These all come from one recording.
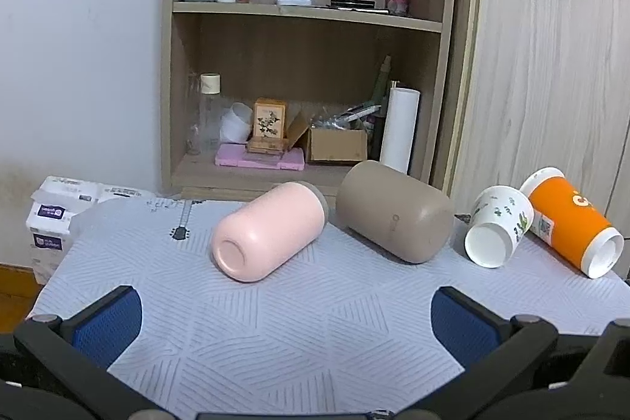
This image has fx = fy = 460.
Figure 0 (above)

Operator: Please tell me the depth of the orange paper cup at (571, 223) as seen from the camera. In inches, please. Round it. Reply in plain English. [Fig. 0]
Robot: The estimated depth of the orange paper cup at (571, 223) from the camera is 17 in.
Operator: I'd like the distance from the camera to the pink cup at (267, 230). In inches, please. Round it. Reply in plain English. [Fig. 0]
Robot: The pink cup at (267, 230) has a depth from the camera of 15 in.
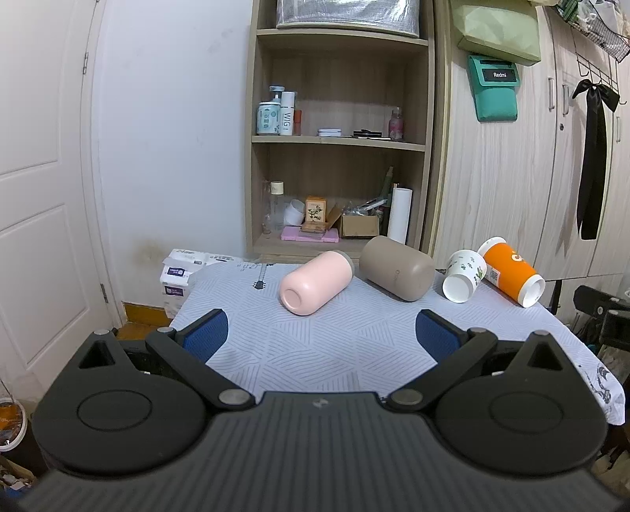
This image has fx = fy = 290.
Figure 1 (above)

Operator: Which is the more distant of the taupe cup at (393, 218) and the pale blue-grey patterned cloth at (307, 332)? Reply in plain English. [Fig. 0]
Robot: Of the taupe cup at (393, 218) and the pale blue-grey patterned cloth at (307, 332), the one sitting further away is the taupe cup.
